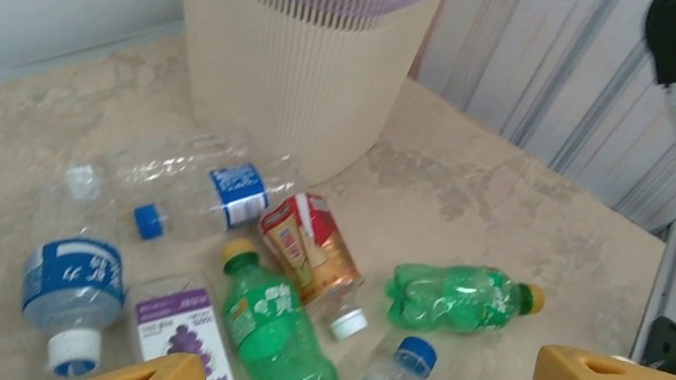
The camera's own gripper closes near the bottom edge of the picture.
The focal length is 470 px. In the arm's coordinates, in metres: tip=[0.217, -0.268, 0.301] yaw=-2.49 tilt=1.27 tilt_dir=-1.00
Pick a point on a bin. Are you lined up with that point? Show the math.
Bin: pixel (283, 71)
Spot straight below the gripper: below the image
Error right in the image ~ -0.042 m
Error up in the image ~ 0.326 m
Image right, in the arm's axes = (cos(yaw), sin(yaw)) = (cos(-2.49), sin(-2.49)) = (-0.795, -0.606)
Image up, in the arm's axes = (-sin(yaw), cos(yaw)) = (0.606, -0.795)
Move = error right * image right + error up * image up = -0.042 * (-0.795, -0.606) + 0.326 * (0.606, -0.795) = (0.231, -0.234) m
Target = tip + move = (0.217, -0.268) + (0.231, -0.234) = (0.448, -0.502) m
Length of the move = sqrt(0.231**2 + (-0.234)**2) = 0.329 m
Lined up (within 0.02 m)? 0.329 >= 0.02, so no
